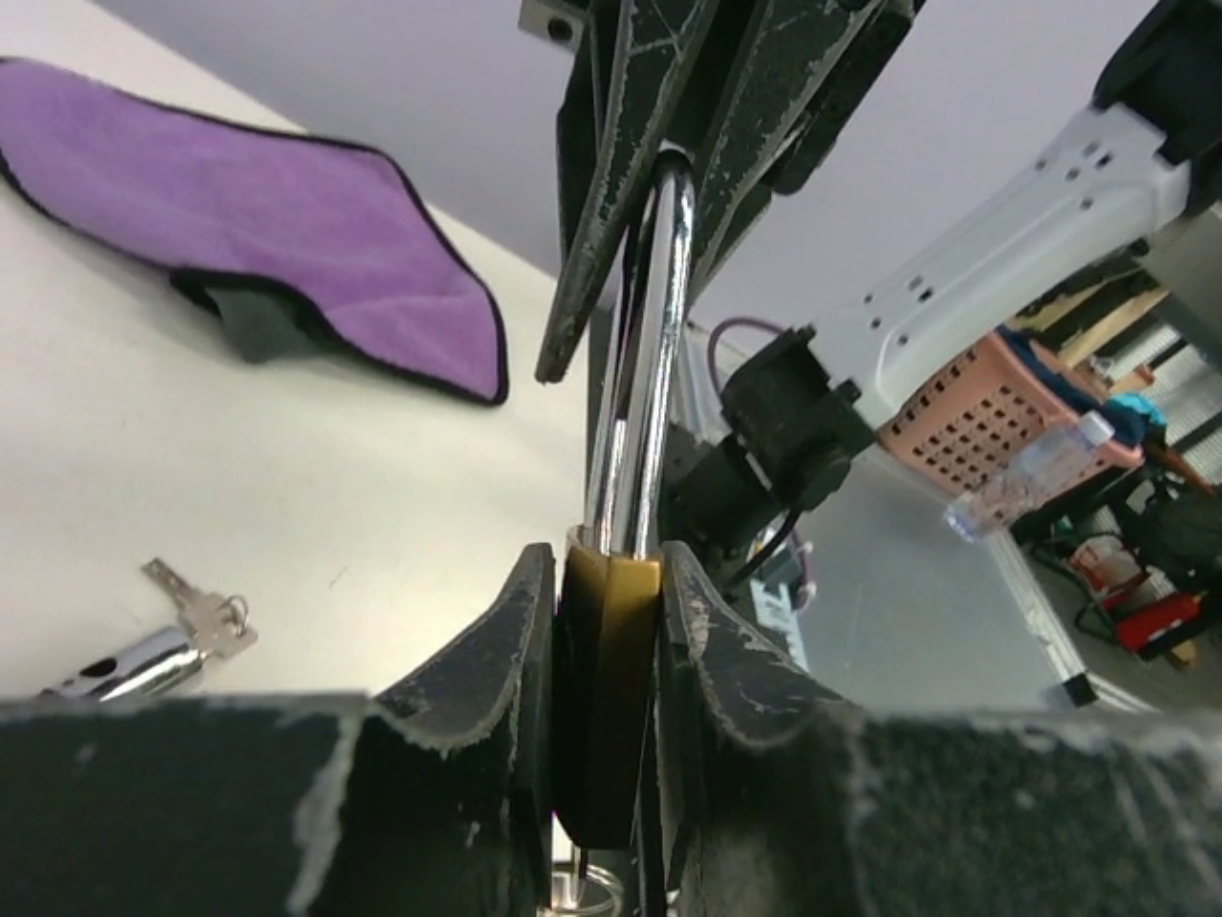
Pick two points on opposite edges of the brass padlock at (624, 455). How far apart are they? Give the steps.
Actual size ≈ 10.8 cm
Endpoints: (582, 845), (656, 163)
Apparent size = √((656 - 582)² + (845 - 163)²) = 686 px
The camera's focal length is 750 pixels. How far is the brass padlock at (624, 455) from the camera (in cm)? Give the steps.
Depth = focal length × actual size / apparent size = 750 × 10.8 / 686 = 11.8 cm
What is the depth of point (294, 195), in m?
0.49
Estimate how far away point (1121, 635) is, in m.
3.03
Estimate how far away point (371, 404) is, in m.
0.42
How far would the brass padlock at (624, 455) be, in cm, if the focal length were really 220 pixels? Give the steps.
Depth = focal length × actual size / apparent size = 220 × 10.8 / 686 = 3.5 cm
